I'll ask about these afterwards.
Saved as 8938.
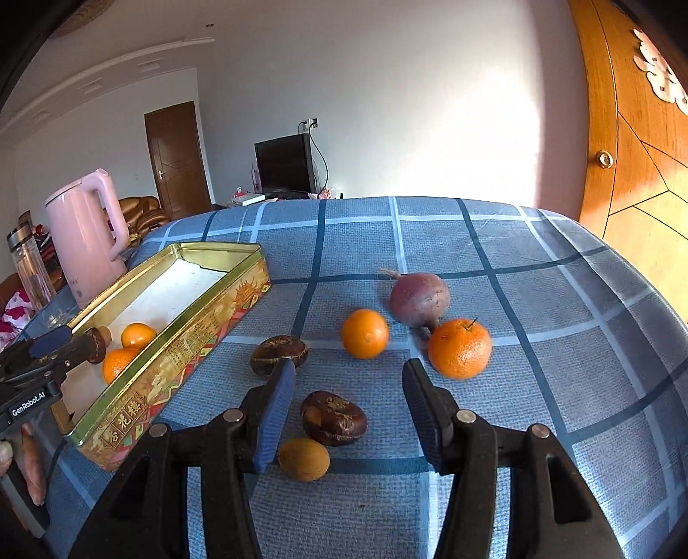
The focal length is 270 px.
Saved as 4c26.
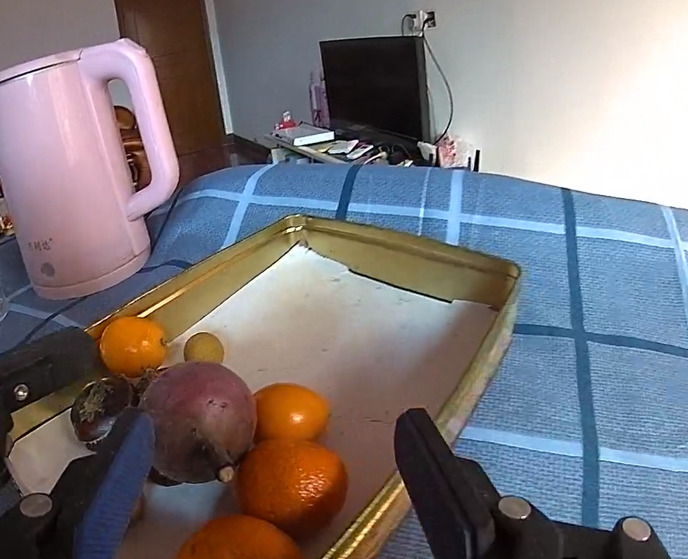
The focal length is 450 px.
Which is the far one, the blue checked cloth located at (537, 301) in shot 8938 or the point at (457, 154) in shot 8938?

point at (457, 154) in shot 8938

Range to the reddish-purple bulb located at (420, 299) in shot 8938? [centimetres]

20.3

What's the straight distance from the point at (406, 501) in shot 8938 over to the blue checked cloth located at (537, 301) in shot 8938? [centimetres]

23.1

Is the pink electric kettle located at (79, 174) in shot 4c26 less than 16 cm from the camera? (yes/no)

No.

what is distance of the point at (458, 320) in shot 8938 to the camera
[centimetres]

18.0

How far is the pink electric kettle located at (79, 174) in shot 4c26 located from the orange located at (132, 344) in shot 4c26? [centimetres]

20.4

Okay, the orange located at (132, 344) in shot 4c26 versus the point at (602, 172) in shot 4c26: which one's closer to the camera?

orange located at (132, 344) in shot 4c26

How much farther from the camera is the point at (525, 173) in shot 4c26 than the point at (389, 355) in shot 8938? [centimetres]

131.9

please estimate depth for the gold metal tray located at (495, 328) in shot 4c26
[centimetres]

22.8

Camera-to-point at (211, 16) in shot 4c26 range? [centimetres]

377.7

